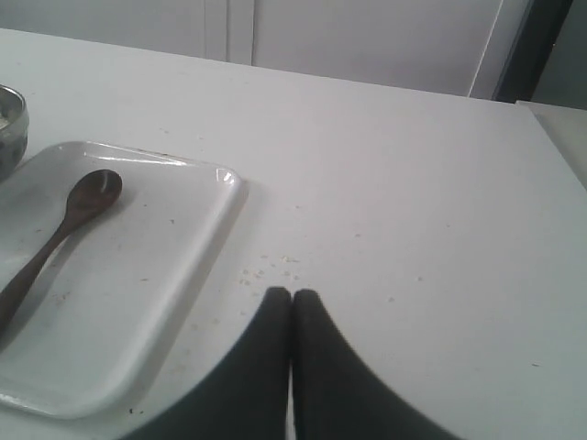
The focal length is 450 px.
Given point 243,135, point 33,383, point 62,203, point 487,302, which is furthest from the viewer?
point 243,135

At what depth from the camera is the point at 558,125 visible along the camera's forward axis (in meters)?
0.636

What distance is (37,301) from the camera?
1.044 ft

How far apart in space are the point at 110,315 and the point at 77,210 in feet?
0.390

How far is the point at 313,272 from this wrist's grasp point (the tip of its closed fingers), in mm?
243

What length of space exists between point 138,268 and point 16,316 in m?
0.084

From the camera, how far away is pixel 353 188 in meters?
0.465

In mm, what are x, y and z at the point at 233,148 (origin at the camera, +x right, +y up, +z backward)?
(-67, 59, -517)

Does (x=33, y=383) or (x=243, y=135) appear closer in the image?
(x=33, y=383)

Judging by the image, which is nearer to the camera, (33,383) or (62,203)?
(33,383)

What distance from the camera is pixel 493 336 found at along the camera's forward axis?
319mm

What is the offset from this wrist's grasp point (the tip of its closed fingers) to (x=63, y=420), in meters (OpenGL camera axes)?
(-0.126, -0.090, -0.132)

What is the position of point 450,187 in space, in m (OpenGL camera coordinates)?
(0.167, 0.012, -0.478)

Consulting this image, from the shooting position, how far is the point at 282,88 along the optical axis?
0.674 meters

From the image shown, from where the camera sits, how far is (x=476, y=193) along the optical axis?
47.0 centimetres

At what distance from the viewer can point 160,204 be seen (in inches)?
16.48

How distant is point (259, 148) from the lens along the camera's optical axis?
0.520 m

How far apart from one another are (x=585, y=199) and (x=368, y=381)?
1.647 feet

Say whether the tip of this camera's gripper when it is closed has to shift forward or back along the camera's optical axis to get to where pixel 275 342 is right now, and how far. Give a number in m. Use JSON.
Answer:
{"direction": "back", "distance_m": 0.035}

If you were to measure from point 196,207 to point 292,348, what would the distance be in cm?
32.9

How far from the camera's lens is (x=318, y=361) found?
0.078 m

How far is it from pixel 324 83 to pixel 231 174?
0.301 m

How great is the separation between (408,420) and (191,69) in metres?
0.714

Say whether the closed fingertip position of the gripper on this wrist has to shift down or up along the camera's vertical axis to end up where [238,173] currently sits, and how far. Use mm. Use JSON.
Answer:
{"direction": "up", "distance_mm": 59}

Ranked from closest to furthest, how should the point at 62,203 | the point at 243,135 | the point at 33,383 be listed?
the point at 33,383 → the point at 62,203 → the point at 243,135

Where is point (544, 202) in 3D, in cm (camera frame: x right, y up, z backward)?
(25.8, -0.3, -46.8)

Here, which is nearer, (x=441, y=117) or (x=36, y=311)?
(x=36, y=311)
